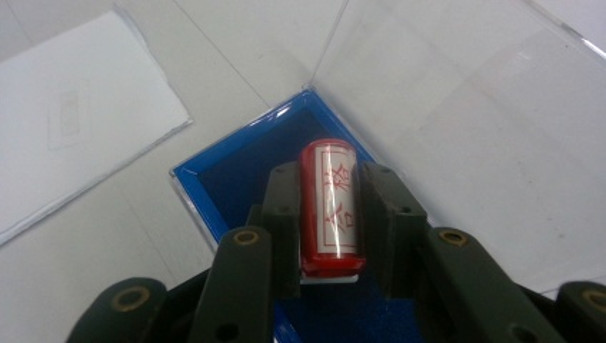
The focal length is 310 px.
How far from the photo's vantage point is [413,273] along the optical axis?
0.074 meters

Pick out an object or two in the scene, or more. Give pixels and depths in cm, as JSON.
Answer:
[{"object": "paper", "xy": [65, 122], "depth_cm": 17.5}, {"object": "red cylindrical stamp", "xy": [330, 207], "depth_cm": 8.8}, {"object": "blue box", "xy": [235, 167], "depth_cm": 15.0}]

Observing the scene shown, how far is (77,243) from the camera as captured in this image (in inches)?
5.96

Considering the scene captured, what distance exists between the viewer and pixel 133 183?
0.536ft

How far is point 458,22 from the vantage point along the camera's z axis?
0.207 m

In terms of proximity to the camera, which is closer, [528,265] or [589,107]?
[528,265]

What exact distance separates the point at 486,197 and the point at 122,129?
0.201m

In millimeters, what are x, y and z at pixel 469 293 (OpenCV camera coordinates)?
(29, 21, 53)

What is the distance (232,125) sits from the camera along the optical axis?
0.177m

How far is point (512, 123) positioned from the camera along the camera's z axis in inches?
6.98

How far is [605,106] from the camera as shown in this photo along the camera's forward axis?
0.182 m

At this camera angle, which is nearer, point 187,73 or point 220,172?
point 220,172

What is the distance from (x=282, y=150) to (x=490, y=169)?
0.371 ft

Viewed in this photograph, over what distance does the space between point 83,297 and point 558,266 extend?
8.87 inches

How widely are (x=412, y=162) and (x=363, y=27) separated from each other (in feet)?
0.324

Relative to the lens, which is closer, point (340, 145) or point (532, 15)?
point (340, 145)

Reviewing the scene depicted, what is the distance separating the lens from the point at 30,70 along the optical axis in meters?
0.188

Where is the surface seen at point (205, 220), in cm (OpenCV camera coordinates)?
(-4.4, 2.3, 14.1)
